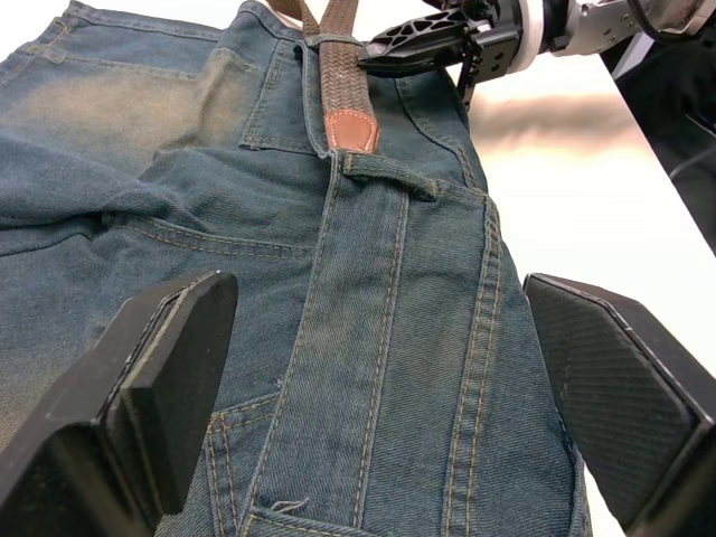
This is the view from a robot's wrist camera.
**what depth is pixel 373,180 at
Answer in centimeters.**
around 24.9 centimeters

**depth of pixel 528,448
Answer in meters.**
around 0.190 meters

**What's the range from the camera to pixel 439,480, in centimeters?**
around 18.2 centimeters

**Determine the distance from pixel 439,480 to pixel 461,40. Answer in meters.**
around 0.250 meters

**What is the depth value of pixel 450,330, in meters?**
around 0.219 meters

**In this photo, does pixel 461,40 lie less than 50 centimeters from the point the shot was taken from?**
yep

